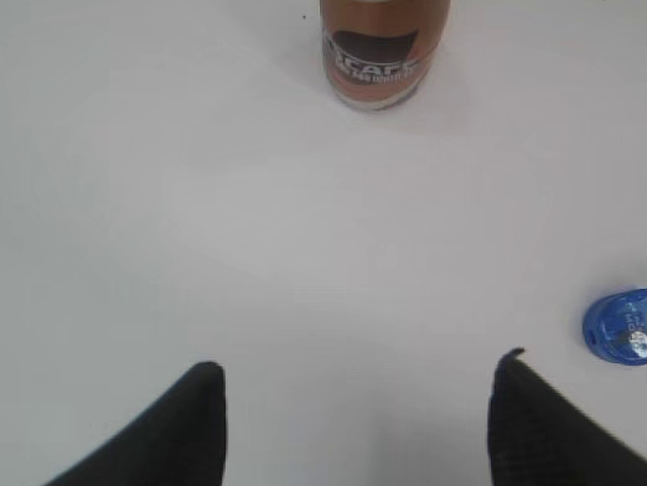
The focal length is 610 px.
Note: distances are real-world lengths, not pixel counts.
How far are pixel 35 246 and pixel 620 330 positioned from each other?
30.5 cm

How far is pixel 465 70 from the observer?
33.6cm

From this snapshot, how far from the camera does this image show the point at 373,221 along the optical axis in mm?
329

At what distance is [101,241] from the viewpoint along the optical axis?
33.2 cm

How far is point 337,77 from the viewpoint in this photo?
0.998ft

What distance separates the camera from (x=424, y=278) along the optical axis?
32.5cm

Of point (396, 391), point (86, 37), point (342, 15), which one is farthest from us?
point (86, 37)

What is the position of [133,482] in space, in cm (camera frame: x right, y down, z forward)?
(-2.4, 3.0, 7.8)

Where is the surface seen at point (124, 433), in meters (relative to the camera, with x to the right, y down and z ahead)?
(-0.029, 0.028, 0.092)

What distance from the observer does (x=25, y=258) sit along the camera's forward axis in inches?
13.09

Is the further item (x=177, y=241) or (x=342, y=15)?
(x=177, y=241)

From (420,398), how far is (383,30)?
18.4 centimetres

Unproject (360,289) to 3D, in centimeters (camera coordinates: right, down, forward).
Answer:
(2.0, 2.5, 32.5)

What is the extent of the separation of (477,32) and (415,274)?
0.139 m

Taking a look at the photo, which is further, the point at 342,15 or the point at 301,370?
the point at 301,370

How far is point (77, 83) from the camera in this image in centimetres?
34.2

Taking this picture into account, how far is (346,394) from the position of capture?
0.320 metres

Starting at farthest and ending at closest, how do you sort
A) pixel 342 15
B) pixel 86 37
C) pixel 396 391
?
pixel 86 37
pixel 396 391
pixel 342 15

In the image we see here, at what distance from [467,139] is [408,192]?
4.4 centimetres

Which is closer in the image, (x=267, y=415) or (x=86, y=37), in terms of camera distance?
(x=267, y=415)

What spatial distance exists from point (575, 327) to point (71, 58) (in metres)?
0.310

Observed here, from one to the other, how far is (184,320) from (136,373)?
36mm

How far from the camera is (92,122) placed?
339mm
